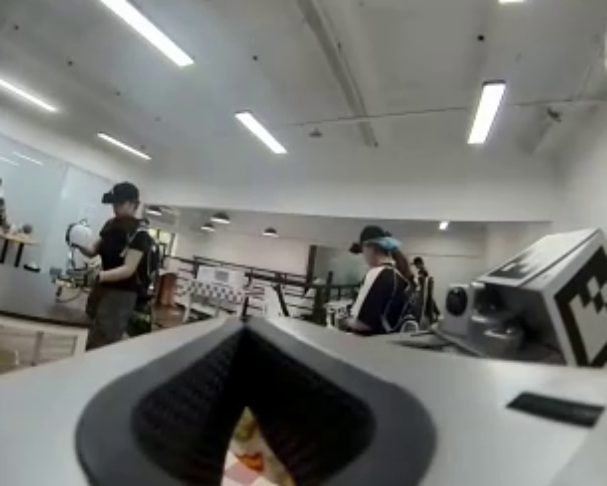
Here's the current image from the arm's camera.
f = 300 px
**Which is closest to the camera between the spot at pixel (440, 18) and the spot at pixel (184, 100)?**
The spot at pixel (440, 18)

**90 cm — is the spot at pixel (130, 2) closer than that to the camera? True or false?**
False

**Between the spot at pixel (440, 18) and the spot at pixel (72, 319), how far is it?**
~345 cm

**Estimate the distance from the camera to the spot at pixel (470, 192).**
~443 cm

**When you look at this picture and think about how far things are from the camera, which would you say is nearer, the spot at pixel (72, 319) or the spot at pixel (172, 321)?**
The spot at pixel (72, 319)

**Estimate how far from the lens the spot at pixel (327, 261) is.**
~538 cm

